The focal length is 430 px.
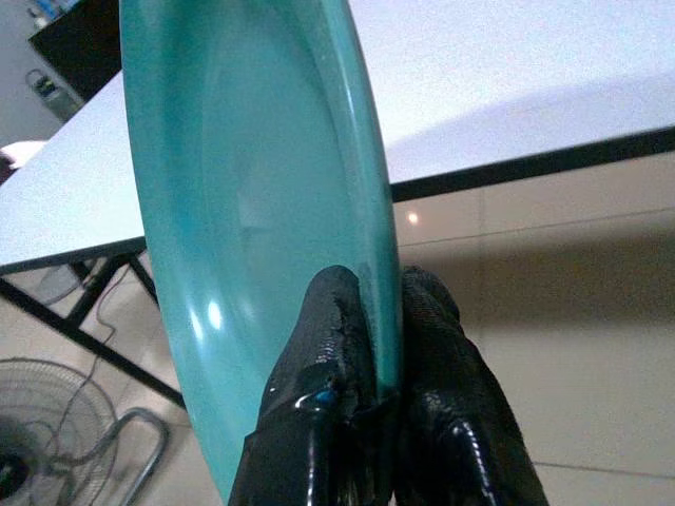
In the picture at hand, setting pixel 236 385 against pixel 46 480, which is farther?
pixel 46 480

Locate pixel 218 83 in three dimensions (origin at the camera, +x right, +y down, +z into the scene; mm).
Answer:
(-42, -59, 154)

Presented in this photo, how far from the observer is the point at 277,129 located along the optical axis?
123mm

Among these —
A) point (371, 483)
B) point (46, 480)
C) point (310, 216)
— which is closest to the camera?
point (371, 483)

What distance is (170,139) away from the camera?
189 mm

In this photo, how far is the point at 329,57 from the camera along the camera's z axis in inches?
2.38

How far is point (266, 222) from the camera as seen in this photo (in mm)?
150

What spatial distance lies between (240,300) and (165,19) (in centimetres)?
11.3

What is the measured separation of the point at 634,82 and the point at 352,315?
0.227 meters

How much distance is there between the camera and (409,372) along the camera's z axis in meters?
0.064

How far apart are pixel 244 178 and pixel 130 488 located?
1069 millimetres

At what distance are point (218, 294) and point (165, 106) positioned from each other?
8.7 centimetres

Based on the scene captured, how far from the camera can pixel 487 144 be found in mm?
234

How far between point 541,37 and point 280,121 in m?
0.237

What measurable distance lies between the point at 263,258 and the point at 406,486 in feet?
0.363

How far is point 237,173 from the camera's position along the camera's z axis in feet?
0.532

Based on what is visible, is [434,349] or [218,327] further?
[218,327]

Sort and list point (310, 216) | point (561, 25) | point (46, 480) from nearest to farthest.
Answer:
1. point (310, 216)
2. point (561, 25)
3. point (46, 480)

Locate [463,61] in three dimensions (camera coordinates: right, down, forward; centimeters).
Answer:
(8.8, -12.9, 29.7)

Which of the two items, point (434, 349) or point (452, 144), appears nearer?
point (434, 349)

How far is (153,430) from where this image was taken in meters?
1.039

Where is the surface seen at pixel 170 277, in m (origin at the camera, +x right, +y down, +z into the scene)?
(-0.084, 0.015, 0.216)

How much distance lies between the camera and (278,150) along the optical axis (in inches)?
4.95
